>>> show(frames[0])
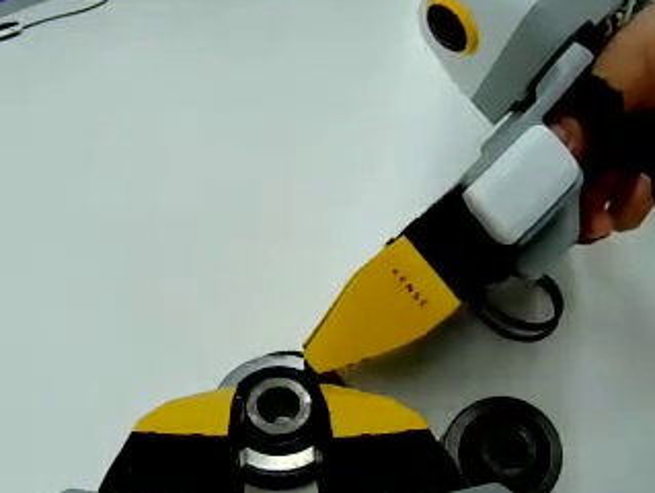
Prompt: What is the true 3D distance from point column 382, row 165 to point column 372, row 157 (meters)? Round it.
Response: 0.01

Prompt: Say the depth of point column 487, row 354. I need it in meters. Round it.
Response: 0.16

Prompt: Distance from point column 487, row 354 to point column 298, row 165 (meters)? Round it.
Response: 0.16

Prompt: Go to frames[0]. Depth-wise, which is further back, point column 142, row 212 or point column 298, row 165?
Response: point column 298, row 165

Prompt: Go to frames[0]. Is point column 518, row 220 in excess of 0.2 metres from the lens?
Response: No.

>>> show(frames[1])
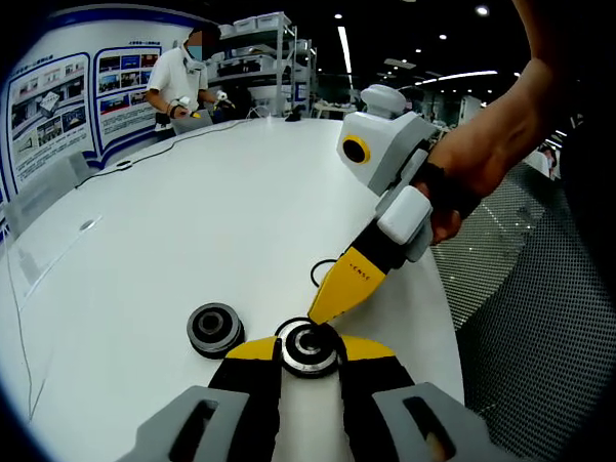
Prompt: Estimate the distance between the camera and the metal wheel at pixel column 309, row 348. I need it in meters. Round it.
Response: 0.12

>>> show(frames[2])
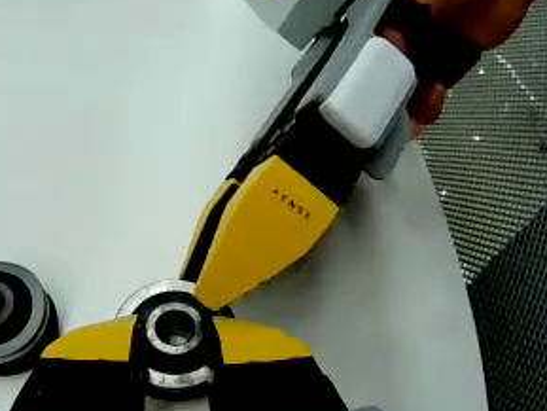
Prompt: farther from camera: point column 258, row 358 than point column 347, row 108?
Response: No.

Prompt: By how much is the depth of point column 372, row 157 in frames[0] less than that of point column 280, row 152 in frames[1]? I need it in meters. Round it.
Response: 0.31

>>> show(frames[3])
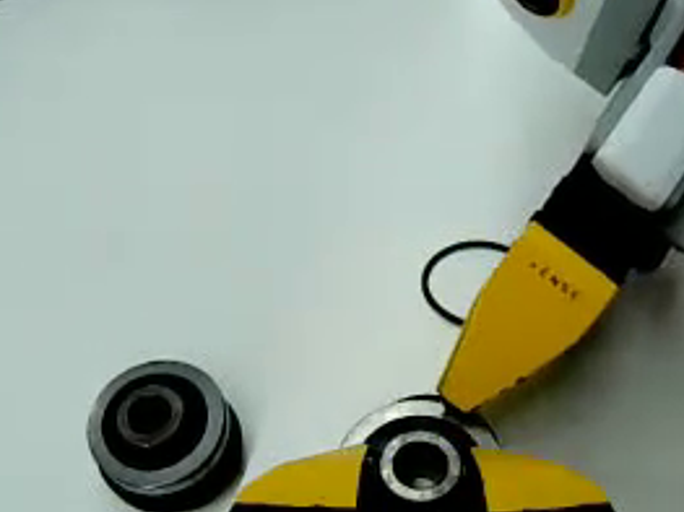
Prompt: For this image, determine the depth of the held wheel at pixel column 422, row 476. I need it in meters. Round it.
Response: 0.13

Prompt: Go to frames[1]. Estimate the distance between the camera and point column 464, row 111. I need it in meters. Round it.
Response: 4.96

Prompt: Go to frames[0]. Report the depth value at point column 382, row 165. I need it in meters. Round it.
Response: 0.26

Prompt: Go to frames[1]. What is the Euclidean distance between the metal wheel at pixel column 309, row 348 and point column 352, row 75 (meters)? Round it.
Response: 6.87

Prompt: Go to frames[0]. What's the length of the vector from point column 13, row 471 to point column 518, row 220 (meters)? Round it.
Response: 0.18

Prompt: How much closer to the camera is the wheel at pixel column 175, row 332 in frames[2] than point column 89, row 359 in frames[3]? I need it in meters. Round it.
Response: 0.05

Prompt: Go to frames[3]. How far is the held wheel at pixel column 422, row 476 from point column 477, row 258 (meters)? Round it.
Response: 0.10

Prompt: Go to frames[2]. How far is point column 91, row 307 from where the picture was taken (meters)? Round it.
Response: 0.14

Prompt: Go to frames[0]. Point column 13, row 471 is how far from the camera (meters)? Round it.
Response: 0.11

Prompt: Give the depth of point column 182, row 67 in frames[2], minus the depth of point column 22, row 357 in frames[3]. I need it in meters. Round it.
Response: 0.10

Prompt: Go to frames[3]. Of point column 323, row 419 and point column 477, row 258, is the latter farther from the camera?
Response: Yes.

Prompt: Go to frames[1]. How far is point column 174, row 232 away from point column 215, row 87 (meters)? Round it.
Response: 2.73

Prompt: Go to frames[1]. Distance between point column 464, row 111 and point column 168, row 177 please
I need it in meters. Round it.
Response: 8.12

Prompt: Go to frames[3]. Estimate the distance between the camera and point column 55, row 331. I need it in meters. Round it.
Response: 0.19

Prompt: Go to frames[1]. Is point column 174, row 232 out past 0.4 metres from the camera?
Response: No.

